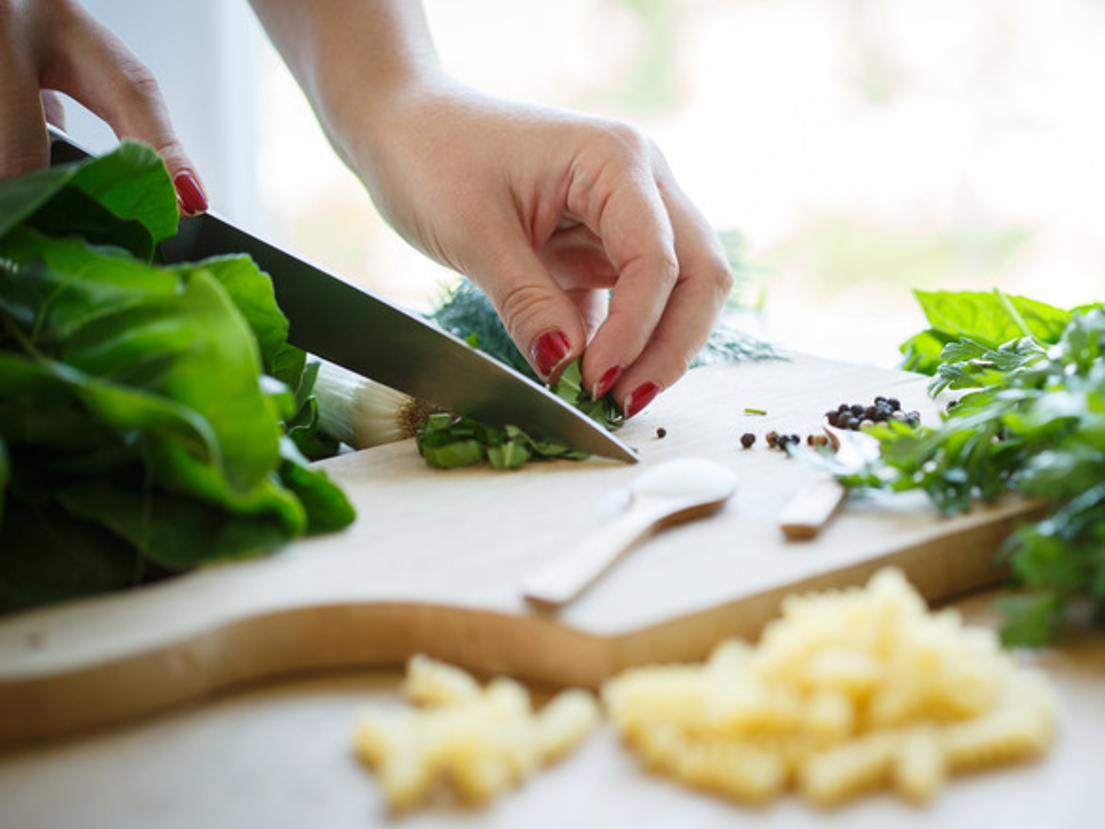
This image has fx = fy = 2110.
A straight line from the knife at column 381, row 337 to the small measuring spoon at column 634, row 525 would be 120 mm long.
